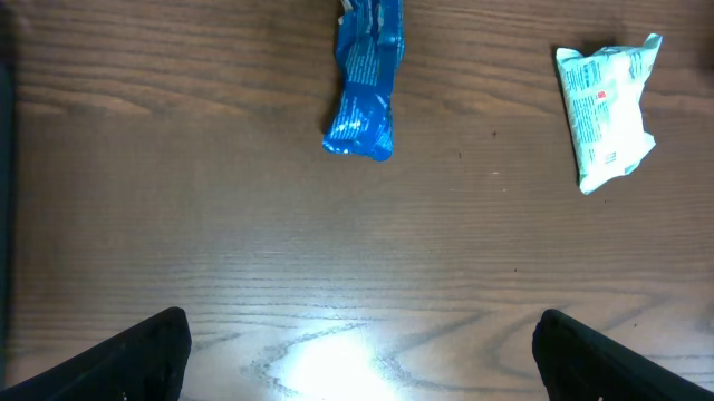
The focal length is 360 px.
Question: how much sideways and how much vertical for the gripper to target the blue packet at (x=370, y=32)
Answer in cm.
Answer: Correction is 0.8 cm to the right and 6.6 cm up.

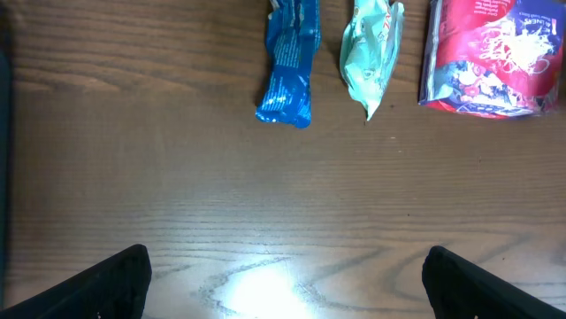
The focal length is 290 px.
Question: how much sideways and how much vertical for the gripper to target the blue snack packet at (x=294, y=27)
Answer in cm.
Answer: Correction is 0.8 cm to the right and 6.6 cm up.

